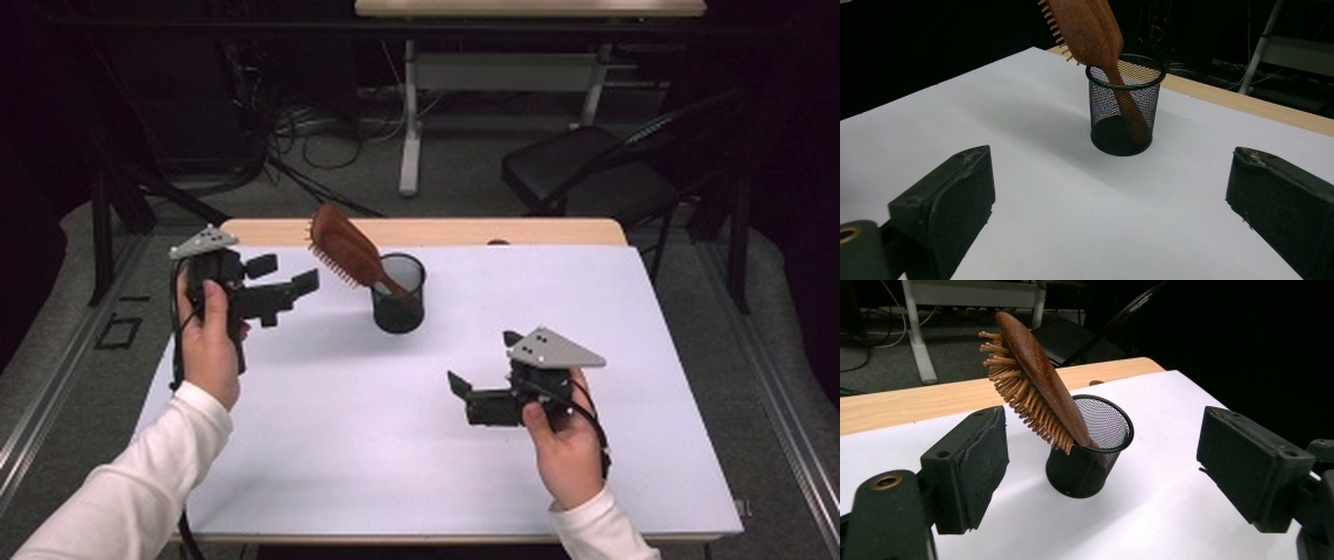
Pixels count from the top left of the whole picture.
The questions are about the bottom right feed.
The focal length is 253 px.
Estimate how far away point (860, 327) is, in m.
1.24
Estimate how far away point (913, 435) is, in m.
0.32
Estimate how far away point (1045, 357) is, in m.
0.16
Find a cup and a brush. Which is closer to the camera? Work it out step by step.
Cup: pixel (1088, 455), depth ≈ 26.1 cm
Brush: pixel (1036, 379), depth ≈ 15.2 cm
Comparison: 15.2 < 26.1
Answer: brush
